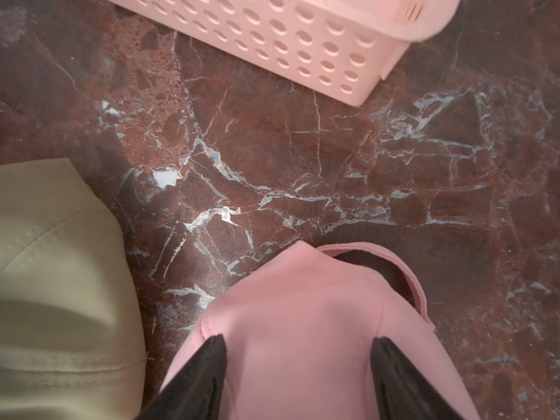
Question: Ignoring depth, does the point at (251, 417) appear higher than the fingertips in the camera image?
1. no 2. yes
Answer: 1.

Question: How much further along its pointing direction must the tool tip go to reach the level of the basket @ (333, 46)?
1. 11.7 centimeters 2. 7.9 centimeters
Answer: 2.

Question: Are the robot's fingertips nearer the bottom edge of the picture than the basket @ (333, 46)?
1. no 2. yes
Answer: 2.

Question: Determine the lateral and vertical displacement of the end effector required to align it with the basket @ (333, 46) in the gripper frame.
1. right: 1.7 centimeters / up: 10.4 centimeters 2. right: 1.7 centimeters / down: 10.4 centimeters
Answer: 1.

